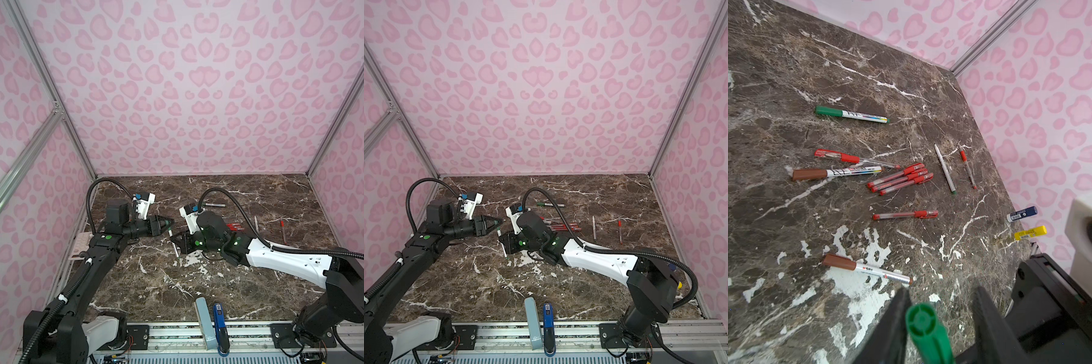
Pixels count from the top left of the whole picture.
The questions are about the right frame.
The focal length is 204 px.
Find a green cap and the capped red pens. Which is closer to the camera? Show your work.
Green cap: at (927, 331), depth ≈ 7.4 cm
Capped red pens: at (901, 180), depth ≈ 39.5 cm
Compare the depths: 7.4 < 39.5
Answer: green cap
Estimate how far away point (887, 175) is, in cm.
38.3
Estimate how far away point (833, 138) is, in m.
0.33
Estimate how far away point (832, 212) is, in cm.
29.0
